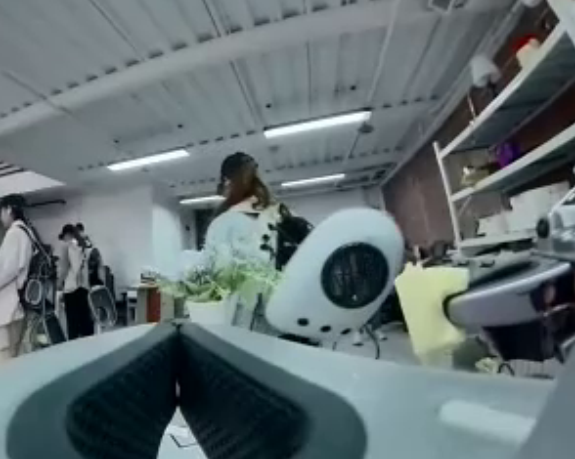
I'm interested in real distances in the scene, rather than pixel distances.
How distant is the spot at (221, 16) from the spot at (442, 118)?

3.38 m

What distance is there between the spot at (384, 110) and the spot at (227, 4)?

3.00 m

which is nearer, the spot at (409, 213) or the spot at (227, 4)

the spot at (227, 4)

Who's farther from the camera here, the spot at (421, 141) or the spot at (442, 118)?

the spot at (421, 141)

